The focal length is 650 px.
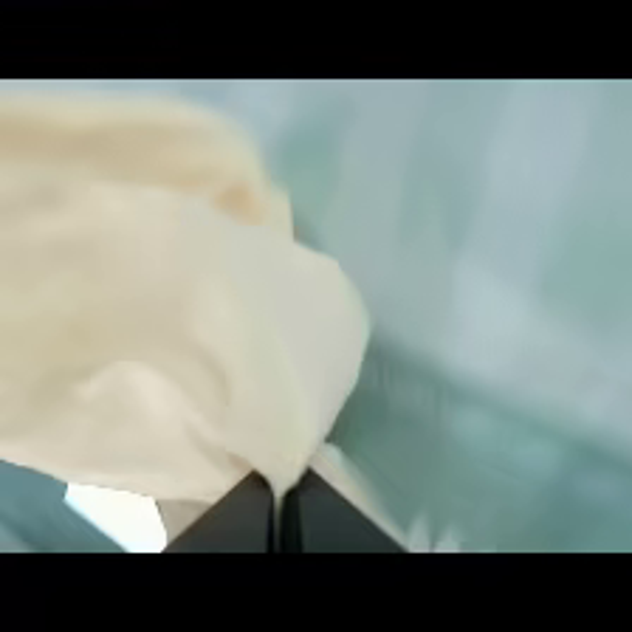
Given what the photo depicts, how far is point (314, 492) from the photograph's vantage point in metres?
0.166

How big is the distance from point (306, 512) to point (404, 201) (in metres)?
0.203

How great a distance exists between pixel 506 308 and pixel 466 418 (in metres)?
0.060

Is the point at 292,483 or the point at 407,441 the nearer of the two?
the point at 292,483

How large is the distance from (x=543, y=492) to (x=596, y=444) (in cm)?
3.5

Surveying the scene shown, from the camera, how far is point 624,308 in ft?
0.914

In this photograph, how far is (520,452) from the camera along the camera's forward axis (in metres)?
0.315

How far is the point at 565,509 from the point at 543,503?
10 millimetres

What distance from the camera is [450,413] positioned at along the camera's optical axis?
1.092ft

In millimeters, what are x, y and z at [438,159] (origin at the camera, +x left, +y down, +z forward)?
(-76, -89, 301)

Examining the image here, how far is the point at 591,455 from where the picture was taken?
0.974 feet

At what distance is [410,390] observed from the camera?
0.343m

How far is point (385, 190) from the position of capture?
31.8 cm

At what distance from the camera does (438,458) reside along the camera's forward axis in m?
0.340

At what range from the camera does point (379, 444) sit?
0.359 meters

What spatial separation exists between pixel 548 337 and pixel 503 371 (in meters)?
0.027

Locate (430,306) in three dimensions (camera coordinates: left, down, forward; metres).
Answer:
(-0.079, -0.023, 0.327)

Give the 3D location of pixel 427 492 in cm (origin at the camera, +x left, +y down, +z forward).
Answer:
(-8.2, 7.6, 34.6)

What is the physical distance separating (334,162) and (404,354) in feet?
0.346

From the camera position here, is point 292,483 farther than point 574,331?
No

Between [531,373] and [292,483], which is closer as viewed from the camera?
[292,483]
